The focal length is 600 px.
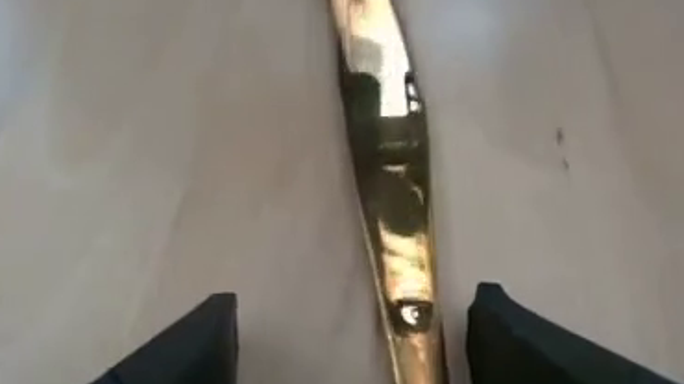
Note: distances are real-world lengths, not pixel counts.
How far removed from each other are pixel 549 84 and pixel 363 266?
46 millimetres

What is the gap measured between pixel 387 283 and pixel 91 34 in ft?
0.23

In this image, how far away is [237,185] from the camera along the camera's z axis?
0.307ft

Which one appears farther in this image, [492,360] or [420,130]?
[420,130]

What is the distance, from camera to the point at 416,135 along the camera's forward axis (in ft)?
0.31

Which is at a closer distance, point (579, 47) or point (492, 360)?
point (492, 360)

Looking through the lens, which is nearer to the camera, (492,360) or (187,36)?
(492,360)

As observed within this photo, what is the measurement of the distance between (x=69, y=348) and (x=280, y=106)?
0.164 feet

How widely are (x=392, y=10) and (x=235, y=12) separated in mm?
29

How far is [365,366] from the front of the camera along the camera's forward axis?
3.21 inches

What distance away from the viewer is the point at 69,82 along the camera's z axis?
0.10 m

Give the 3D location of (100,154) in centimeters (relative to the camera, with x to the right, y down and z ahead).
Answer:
(-3.9, -0.6, 9.5)

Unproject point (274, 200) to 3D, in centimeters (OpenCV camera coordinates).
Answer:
(-1.1, 0.1, 9.3)

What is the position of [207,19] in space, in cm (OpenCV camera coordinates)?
(-2.5, -3.2, 11.1)

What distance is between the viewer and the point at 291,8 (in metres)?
0.11

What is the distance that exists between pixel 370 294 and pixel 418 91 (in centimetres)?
3.5

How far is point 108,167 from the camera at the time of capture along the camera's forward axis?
9.4 cm

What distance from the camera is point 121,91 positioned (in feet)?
0.33

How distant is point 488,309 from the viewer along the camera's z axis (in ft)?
0.25

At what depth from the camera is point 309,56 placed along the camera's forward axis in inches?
4.21

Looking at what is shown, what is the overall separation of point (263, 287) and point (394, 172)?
2.6cm
